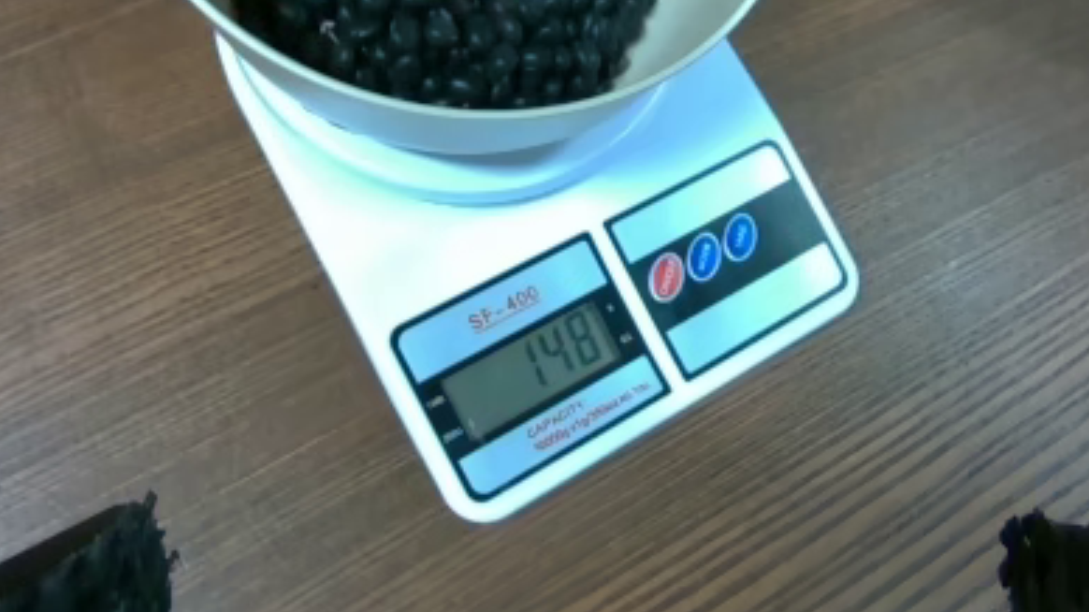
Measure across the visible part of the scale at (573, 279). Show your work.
True span ~ 14.9 cm
Opposite edges: (338, 292), (745, 72)
Span in the image = sqrt((745 - 338)**2 + (292 - 72)**2) = 463 px
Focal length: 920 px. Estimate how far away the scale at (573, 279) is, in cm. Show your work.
Depth = focal length * true span / span in the image = 920 * 14.9 / 463 = 29.6 cm
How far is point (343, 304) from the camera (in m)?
0.26
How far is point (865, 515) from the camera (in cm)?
29.5
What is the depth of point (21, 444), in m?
0.25
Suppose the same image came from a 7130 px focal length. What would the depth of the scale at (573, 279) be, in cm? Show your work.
Depth = focal length * true span / span in the image = 7130 * 14.9 / 463 = 229.5 cm
